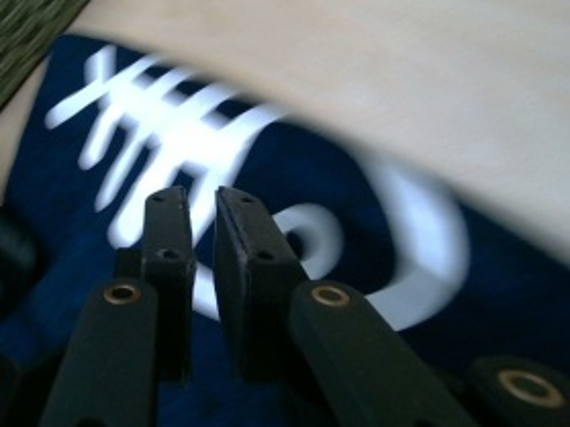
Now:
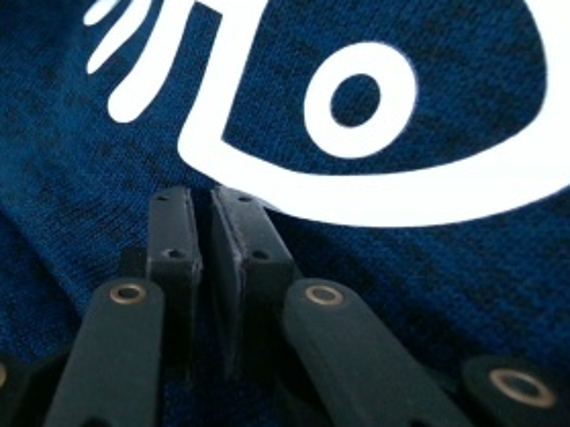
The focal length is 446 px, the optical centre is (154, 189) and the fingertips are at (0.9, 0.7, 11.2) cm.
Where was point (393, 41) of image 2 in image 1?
[329, 206]
